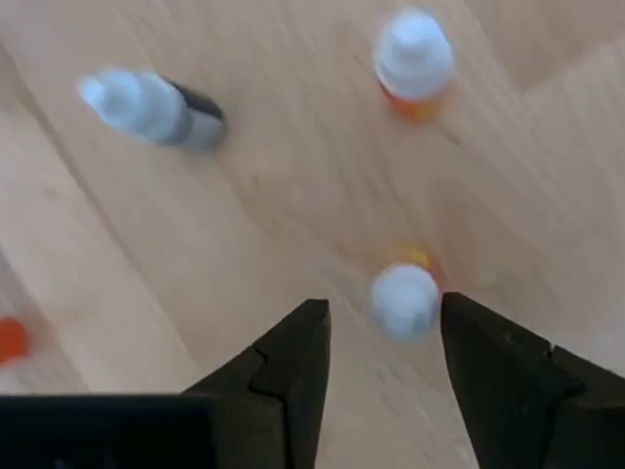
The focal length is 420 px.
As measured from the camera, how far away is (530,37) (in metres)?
0.115

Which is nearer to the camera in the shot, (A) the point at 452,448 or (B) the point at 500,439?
(B) the point at 500,439

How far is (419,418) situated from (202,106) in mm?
122

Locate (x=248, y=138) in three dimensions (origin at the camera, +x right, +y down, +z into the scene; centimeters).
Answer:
(-2.1, -3.1, 13.9)

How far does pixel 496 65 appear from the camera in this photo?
0.118m

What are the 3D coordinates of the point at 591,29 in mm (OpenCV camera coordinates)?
(78, -57, 111)

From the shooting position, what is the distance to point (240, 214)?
14.4cm

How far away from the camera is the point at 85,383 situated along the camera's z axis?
0.169 m

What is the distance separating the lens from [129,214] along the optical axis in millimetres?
154

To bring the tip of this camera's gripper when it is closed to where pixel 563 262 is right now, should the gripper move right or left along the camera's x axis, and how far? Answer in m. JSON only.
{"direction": "right", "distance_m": 0.056}

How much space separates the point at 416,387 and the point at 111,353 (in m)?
0.113

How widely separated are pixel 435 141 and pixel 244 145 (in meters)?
0.061

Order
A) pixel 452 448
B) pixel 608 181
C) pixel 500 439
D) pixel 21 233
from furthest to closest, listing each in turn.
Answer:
pixel 21 233, pixel 452 448, pixel 608 181, pixel 500 439

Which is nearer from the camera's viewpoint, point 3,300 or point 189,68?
point 189,68

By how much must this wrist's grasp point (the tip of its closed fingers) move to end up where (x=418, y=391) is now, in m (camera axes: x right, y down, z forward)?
(0.016, 0.033, 0.029)

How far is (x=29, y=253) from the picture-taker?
167 millimetres

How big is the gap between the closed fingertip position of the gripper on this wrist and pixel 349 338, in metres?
0.036

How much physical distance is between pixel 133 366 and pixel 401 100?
0.134m

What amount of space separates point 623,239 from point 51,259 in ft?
0.639

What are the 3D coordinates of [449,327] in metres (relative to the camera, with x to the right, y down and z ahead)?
(0.032, 0.022, 0.096)

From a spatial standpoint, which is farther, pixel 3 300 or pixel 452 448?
pixel 3 300

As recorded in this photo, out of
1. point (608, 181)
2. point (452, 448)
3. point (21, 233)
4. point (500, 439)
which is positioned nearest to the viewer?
point (500, 439)

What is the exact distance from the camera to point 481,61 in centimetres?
11.9

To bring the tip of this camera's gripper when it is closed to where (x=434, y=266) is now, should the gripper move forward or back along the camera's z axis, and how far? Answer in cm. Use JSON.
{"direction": "forward", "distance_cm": 2.3}

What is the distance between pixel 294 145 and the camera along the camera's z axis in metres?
0.136

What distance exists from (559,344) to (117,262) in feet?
0.499

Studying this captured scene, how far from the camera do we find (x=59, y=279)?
0.166 meters
